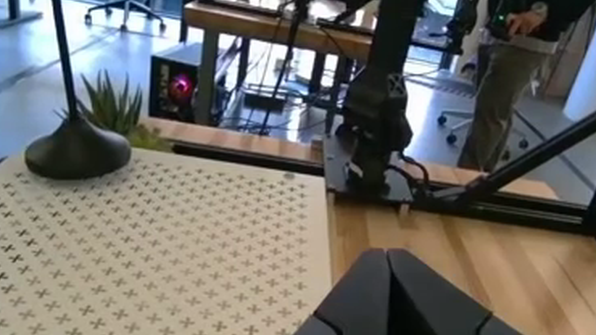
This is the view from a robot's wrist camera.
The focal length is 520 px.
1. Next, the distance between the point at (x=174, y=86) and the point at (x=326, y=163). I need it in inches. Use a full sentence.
A string stretched from the point at (x=174, y=86) to the point at (x=326, y=163) would measure 87.6 in.
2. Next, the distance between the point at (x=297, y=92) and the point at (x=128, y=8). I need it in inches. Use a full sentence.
A string stretched from the point at (x=297, y=92) to the point at (x=128, y=8) would measure 79.1 in.
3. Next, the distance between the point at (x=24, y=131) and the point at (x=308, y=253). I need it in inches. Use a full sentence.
A string stretched from the point at (x=24, y=131) to the point at (x=308, y=253) would measure 105.0 in.
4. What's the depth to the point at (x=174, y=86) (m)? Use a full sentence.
The z-distance from the camera to the point at (x=174, y=86) is 2.876 m.
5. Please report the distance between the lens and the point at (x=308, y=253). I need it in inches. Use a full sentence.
The point at (x=308, y=253) appears at a camera distance of 13.4 in.
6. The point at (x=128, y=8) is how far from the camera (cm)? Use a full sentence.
From the viewpoint of this photo, the point at (x=128, y=8) is 440.8 cm away.
